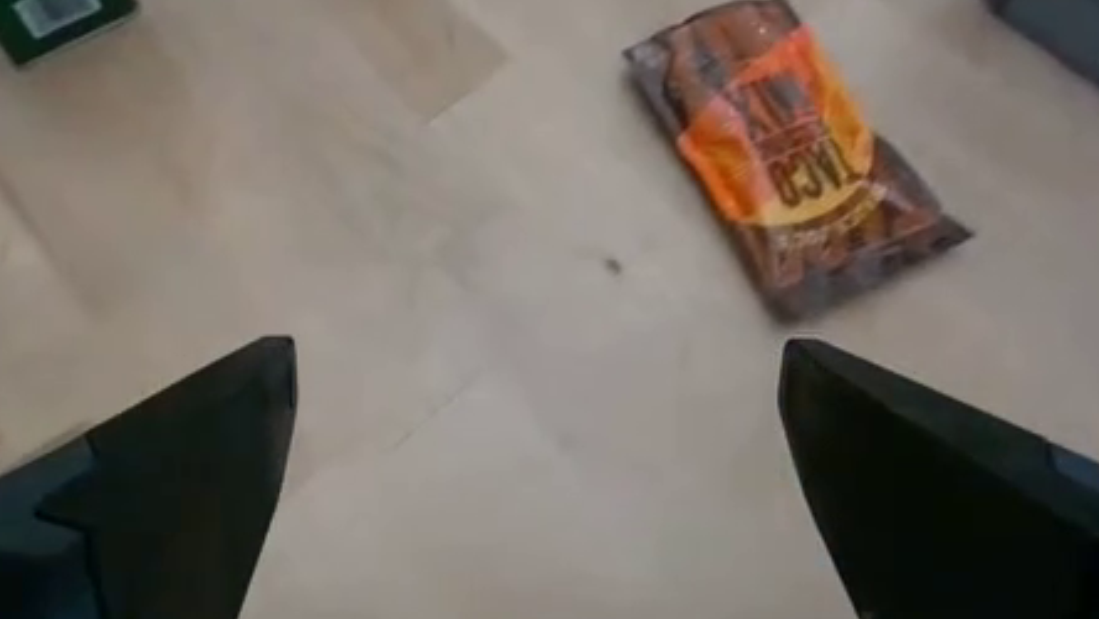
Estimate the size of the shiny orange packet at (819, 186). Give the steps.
True span: about 12.5 cm
Edge pixels: (713, 8), (878, 284)
Span in pixels = sqrt((878 - 713)^2 + (284 - 8)^2) = 322 px
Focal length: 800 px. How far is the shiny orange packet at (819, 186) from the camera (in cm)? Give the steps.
Distance = focal length * true span / span in pixels = 800 * 12.5 / 322 = 31.1 cm
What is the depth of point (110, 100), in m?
0.327
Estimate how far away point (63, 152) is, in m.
0.317
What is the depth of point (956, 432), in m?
0.075
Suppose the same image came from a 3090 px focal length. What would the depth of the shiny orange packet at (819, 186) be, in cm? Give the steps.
Distance = focal length * true span / span in pixels = 3090 * 12.5 / 322 = 120.0 cm
